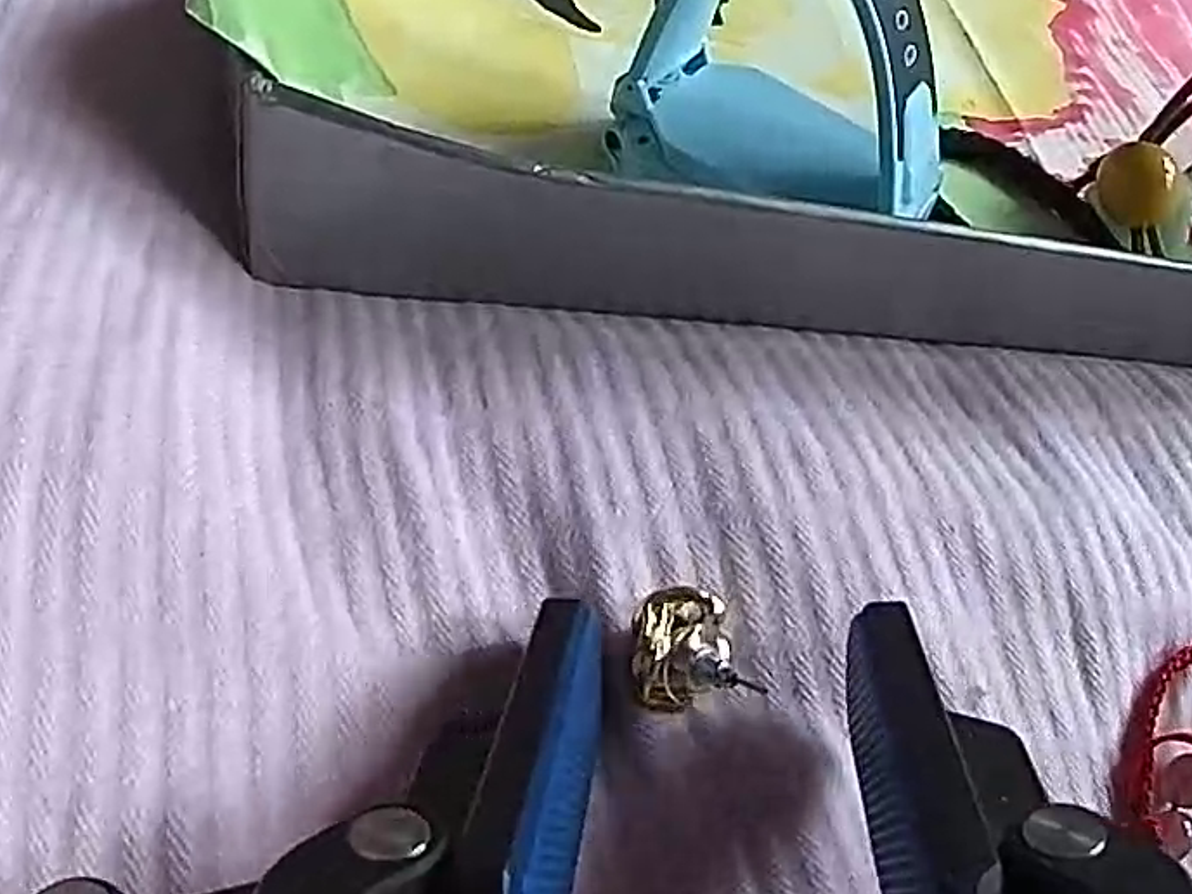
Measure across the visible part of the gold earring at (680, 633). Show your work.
Actual span ≈ 1.4 cm
Opposite edges: (669, 587), (698, 701)
Span in pixels = sqrt((698 - 669)^2 + (701 - 587)^2) = 118 px
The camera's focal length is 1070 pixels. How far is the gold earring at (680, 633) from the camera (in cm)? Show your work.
Distance from the camera = focal length * actual span / span in pixels = 1070 * 1.4 / 118 = 12.7 cm
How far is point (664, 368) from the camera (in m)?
0.156
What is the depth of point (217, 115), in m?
0.156
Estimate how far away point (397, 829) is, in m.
0.076
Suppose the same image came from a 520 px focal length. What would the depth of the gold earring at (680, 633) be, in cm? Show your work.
Distance from the camera = focal length * actual span / span in pixels = 520 * 1.4 / 118 = 6.2 cm
